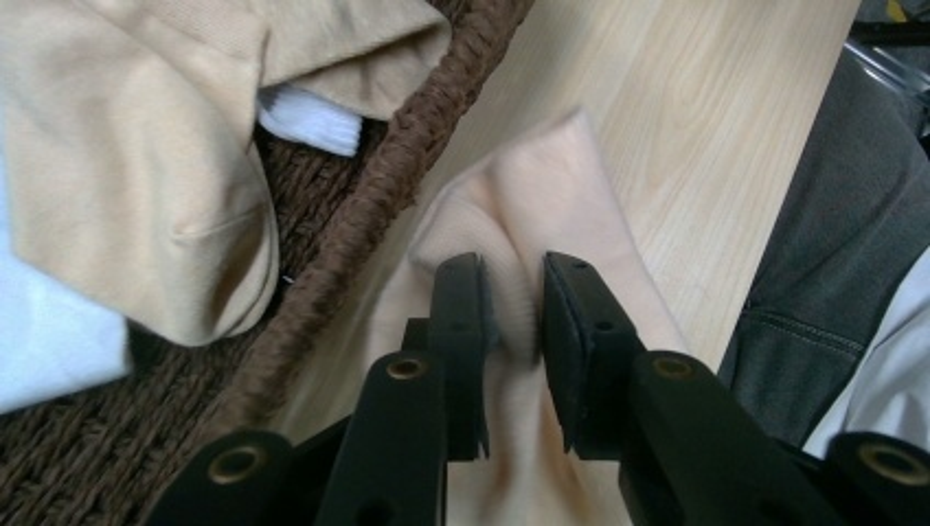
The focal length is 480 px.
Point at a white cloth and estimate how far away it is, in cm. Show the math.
Position in the image: (305, 119)
Endpoints: (301, 141), (316, 96)
Size in the image = √((316 - 301)² + (141 - 96)²) = 47 px
Real size ≈ 1.9 cm
Distance = focal length × real size / size in the image = 480 × 1.9 / 47 = 19.4 cm
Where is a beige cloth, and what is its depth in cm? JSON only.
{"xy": [134, 75], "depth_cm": 15.4}
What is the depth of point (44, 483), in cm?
16.4
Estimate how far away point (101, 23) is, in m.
0.150
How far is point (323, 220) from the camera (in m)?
0.193
